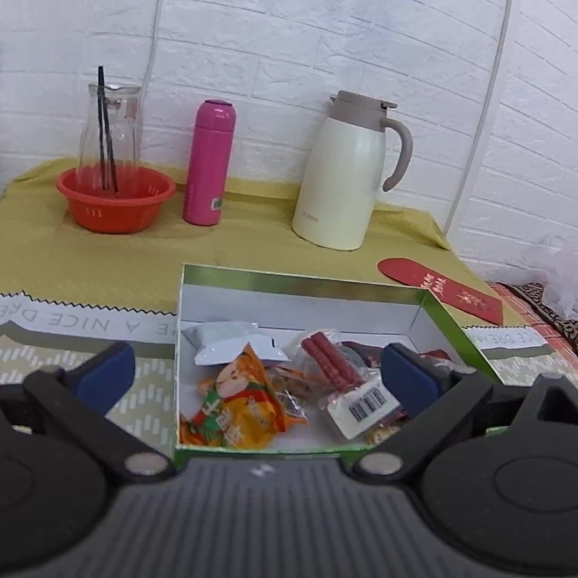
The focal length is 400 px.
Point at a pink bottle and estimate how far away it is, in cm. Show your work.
Position in the image: (208, 164)
Edge pixels: (199, 225), (219, 100)
Size in pixels = sqrt((219 - 199)^2 + (225 - 100)^2) = 127 px
Actual size ≈ 19.8 cm
Distance from the camera = focal length * actual size / size in pixels = 400 * 19.8 / 127 = 62.4 cm
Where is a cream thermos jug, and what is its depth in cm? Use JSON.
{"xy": [342, 172], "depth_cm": 61.4}
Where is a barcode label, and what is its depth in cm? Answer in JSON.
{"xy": [363, 408], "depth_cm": 26.7}
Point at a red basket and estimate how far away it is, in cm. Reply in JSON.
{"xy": [116, 204], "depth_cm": 49.3}
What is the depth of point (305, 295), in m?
0.41
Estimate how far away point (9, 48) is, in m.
0.52
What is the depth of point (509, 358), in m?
0.45
